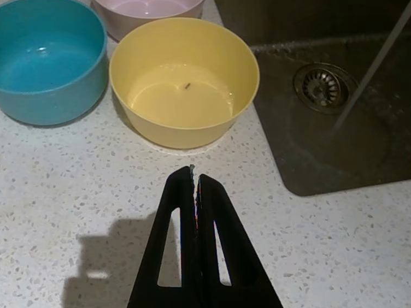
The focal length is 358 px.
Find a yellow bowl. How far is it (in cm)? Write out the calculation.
Location: (183, 83)
Endpoints: (136, 130), (224, 27)
Apparent size = sqrt((224 - 136)^2 + (130 - 27)^2) = 135 px
Actual size ≈ 11.9 cm
Depth = focal length * actual size / apparent size = 358 * 11.9 / 135 = 31.6 cm
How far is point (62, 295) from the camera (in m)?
0.258
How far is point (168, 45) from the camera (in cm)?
33.8
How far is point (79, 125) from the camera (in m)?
0.325
